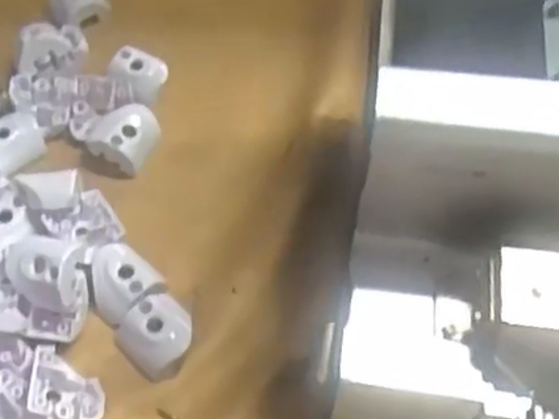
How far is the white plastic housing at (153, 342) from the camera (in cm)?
37.2
